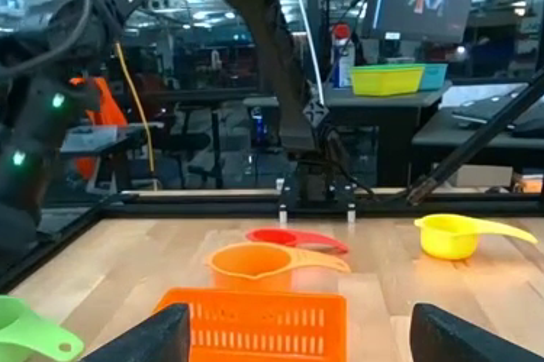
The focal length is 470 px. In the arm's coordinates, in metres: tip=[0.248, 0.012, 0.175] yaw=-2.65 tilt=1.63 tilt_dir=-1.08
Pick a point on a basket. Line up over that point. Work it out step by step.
Basket: pixel (269, 336)
Spot straight below the gripper: below the picture
Gap right in the picture ≈ -0.002 m
Gap up in the picture ≈ 0.264 m
Picture right, in the arm's axes = (cos(yaw), sin(yaw)) = (cos(-2.65), sin(-2.65)) = (-0.882, -0.472)
Picture up, in the arm's axes = (-sin(yaw), cos(yaw)) = (0.472, -0.882)
Move = gap right × picture right + gap up × picture up = -0.002 × (-0.882, -0.472) + 0.264 × (0.472, -0.882) = (0.126, -0.232) m
New position = tip + move = (0.248, 0.012) + (0.126, -0.232) = (0.374, -0.220) m
Length of the move = √(0.126² + (-0.232)²) = 0.264 m
Lined up to begin with (within 0.02 m)? 0.264 ≥ 0.02, so no
